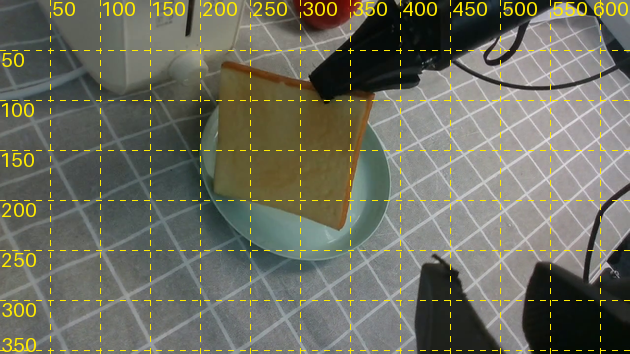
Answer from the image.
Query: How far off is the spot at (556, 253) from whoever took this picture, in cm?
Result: 49 centimeters.
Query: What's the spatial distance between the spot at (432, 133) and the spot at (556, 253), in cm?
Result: 19 centimeters.
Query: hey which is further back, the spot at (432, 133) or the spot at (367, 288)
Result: The spot at (432, 133).
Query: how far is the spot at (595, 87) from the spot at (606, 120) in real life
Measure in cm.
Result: 6 centimeters.
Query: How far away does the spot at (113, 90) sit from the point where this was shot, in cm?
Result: 36 centimeters.
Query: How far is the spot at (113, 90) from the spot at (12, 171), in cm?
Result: 10 centimeters.
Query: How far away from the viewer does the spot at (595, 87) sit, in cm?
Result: 69 centimeters.
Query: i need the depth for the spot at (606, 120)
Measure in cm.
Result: 67 centimeters.
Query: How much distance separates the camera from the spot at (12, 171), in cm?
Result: 33 centimeters.
